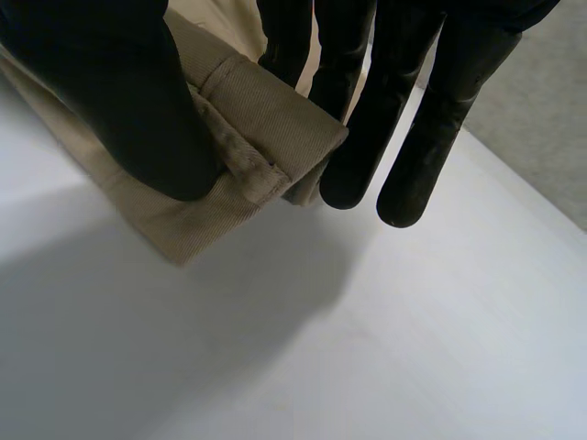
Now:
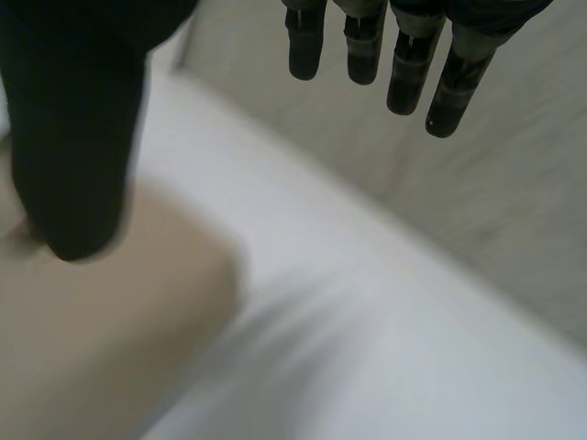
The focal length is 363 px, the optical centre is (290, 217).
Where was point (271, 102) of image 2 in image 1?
out of view
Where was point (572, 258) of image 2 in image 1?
[525, 103]
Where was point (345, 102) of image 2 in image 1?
out of view
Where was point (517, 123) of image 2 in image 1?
out of view
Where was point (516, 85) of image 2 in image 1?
out of view
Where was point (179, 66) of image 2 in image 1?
out of view
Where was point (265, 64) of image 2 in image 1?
out of view
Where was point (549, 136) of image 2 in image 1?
out of view
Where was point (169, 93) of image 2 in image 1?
out of view
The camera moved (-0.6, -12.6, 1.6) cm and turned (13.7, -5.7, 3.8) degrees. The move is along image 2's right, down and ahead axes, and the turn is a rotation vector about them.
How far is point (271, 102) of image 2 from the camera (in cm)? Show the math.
In image 1: out of view, so can't triangulate
Depth by eye ≈ 77.7 cm
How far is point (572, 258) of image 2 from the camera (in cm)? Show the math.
In image 1: (525, 103)
Lens distortion: small
Without the rotation = (525, 103) rotated by (-13.7, 5.7, -3.8) degrees = (560, 172)
Shift in y = 172 − 258 = -86 px
Pixels from centre = 172 − 217 = -45 px
Depth = (focal length × move down − pixels from centre × move ahead) / shift = (363 × (-12.6) − (-45) × 1.6) / (-86) = (-4573.8 − (-72)) / (-86) = -4501.8 / (-86) = 52.3 cm
